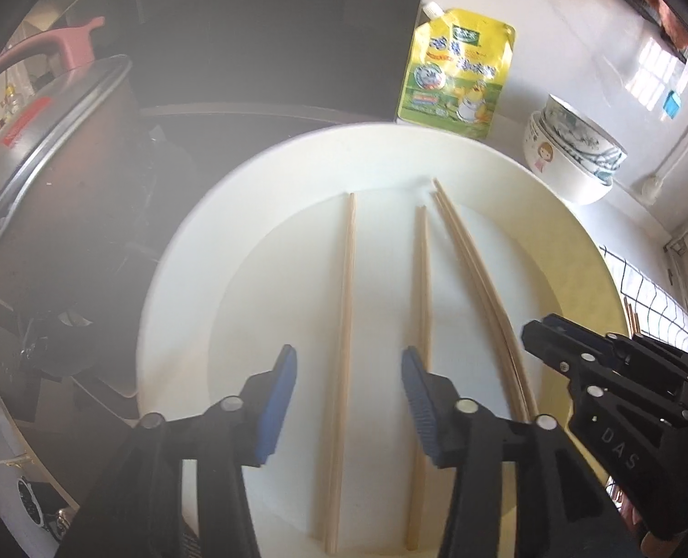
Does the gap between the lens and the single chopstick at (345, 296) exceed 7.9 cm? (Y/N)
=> Y
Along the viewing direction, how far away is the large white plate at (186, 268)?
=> 12.4 cm
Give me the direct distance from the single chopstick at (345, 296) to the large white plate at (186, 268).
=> 9.1 cm
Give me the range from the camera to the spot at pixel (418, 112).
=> 29.7 cm
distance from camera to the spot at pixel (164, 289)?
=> 10.8 cm
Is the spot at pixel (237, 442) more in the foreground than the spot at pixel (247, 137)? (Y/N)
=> Y
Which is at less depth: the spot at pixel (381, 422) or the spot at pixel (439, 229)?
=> the spot at pixel (381, 422)
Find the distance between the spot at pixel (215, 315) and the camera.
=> 15.7 cm
